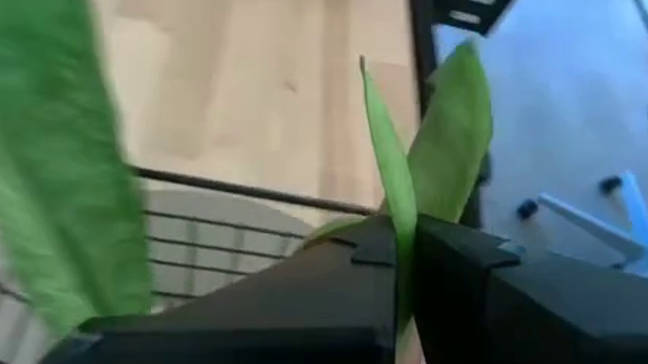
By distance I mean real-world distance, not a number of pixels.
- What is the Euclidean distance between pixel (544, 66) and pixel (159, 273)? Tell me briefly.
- Close to 177.9 centimeters.
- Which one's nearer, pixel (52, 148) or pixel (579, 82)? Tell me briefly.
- That would be pixel (52, 148).
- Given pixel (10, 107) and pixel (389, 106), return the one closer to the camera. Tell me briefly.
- Pixel (10, 107) is nearer the lens.
